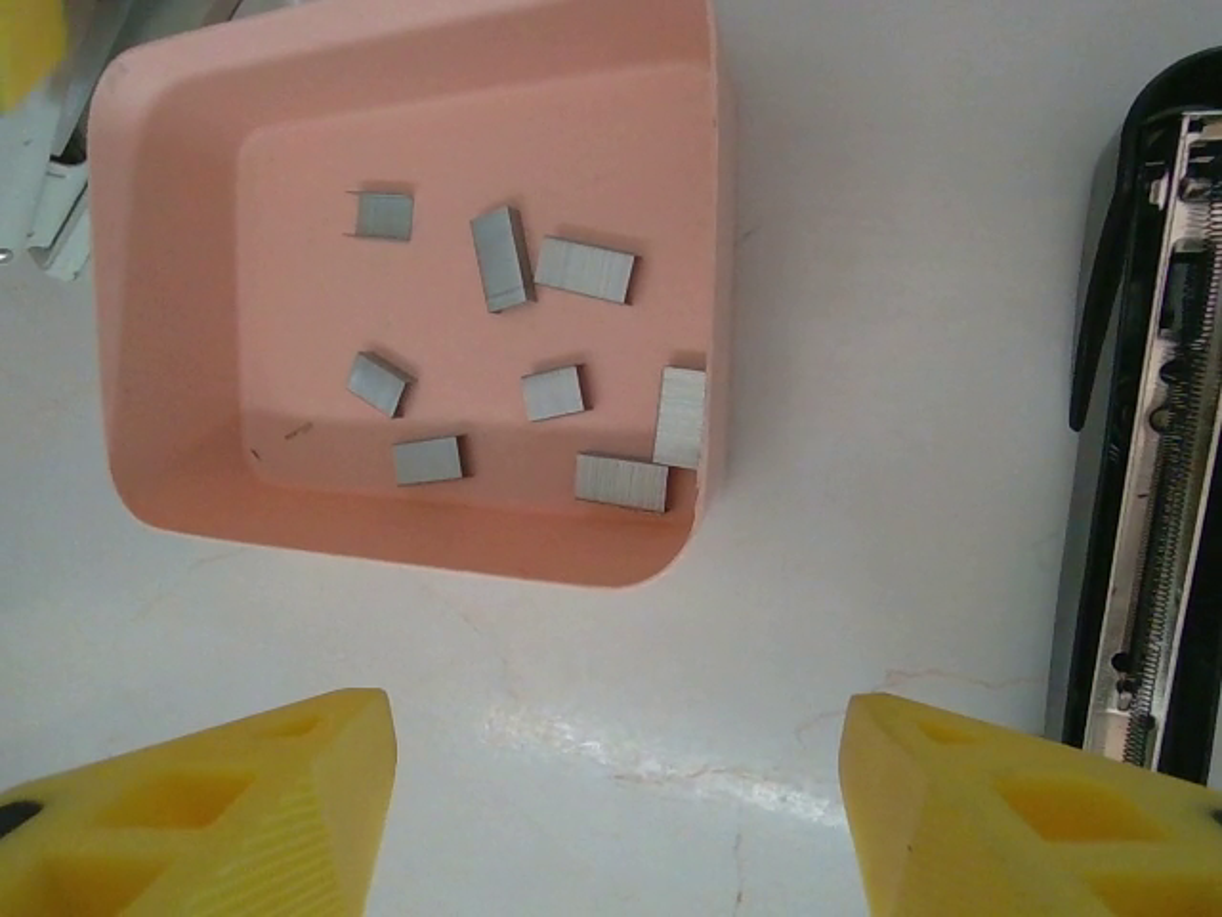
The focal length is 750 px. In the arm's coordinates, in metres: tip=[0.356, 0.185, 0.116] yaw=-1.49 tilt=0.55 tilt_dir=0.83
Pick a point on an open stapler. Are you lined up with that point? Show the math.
Open stapler: at (1146, 383)
Spot straight below the gripper: (770, 566)
Error right in the picture ~ 0.070 m
Error up in the picture ~ 0.045 m
Picture right, in the arm's axes = (cos(yaw), sin(yaw)) = (cos(-1.49), sin(-1.49)) = (0.081, -0.997)
Picture up, in the arm's axes = (-sin(yaw), cos(yaw)) = (0.997, 0.081)
Move = error right * picture right + error up * picture up = 0.070 * (0.081, -0.997) + 0.045 * (0.997, 0.081) = (0.051, -0.066) m
Goal = tip + move = (0.356, 0.185) + (0.051, -0.066) = (0.407, 0.119) m
Distance to move = sqrt(0.051**2 + (-0.066)**2) = 0.083 m
Lined up (within 0.02 m)? 0.083 >= 0.02, so no
